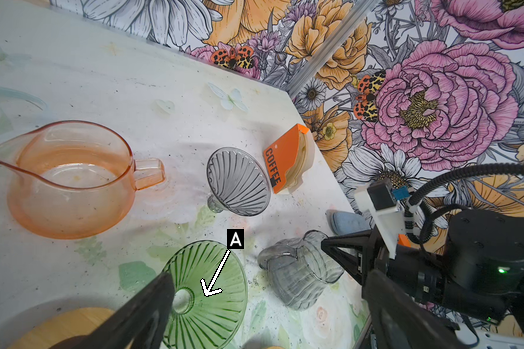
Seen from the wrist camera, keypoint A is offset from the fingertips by 78 millimetres left.
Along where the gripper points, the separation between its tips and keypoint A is 96 millimetres.
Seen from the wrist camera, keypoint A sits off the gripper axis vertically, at 151 millimetres down.
